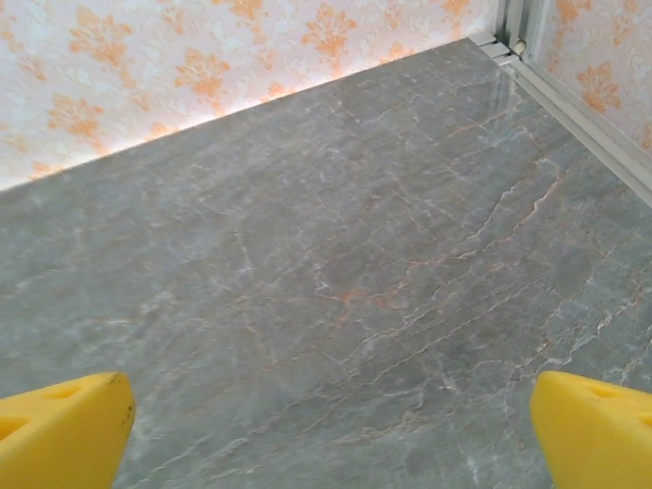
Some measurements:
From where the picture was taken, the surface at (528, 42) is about 17 inches away.
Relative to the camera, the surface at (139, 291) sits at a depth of 12 inches.
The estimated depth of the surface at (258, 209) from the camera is 13 inches.
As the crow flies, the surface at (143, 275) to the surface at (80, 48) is 9 inches.
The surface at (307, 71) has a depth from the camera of 18 inches.
